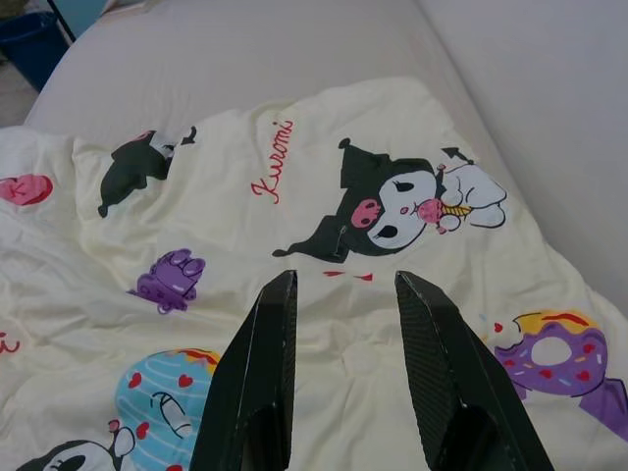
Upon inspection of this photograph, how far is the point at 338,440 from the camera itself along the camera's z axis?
1.152 feet

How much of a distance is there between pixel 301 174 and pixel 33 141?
458 mm

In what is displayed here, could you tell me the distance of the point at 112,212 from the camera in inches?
22.75

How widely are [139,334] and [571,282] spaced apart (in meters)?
0.439

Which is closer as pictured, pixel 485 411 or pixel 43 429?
pixel 485 411

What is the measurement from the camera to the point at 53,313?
1.545 feet

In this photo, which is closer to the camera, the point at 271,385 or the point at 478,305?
the point at 271,385

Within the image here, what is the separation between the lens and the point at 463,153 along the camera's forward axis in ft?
1.639

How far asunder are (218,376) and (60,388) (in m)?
0.439

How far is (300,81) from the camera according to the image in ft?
2.697

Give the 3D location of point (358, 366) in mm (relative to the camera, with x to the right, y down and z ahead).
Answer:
(45, 128, 392)

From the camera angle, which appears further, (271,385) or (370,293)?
(370,293)

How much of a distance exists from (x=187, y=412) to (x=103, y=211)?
0.341 metres

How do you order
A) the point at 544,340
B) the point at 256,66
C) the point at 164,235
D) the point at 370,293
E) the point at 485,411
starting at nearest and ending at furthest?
1. the point at 485,411
2. the point at 544,340
3. the point at 370,293
4. the point at 164,235
5. the point at 256,66

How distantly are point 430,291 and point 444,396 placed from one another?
0.091 ft

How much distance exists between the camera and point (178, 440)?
0.362 meters

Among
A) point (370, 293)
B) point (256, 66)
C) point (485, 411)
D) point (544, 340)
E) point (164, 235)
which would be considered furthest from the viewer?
point (256, 66)

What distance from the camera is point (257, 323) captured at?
8.6 centimetres

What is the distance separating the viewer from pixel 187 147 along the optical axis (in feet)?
2.081

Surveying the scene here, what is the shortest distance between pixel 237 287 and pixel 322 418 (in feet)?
0.541

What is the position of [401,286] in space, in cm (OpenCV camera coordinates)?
(2.5, 1.5, 11.3)

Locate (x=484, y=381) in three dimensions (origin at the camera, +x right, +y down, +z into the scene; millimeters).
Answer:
(31, 27, 73)

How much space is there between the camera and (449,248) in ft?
1.368
